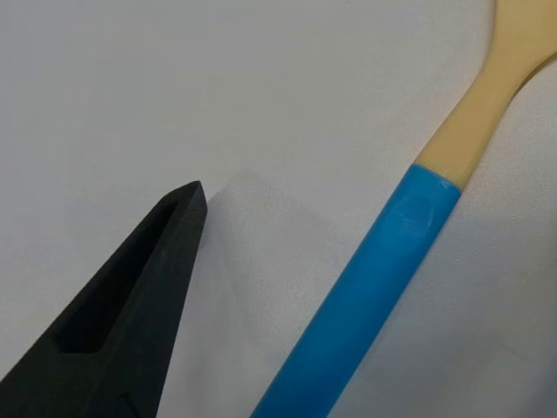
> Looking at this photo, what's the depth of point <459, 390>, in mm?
Estimated at 107 mm.
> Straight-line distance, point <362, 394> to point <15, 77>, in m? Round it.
About 0.13 m, straight-line.
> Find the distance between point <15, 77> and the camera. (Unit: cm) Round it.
I'd say 15 cm.
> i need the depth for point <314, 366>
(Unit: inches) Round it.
The camera is 4 in from point <314, 366>.
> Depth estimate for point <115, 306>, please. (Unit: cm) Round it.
About 9 cm.
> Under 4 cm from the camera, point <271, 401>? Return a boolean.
False
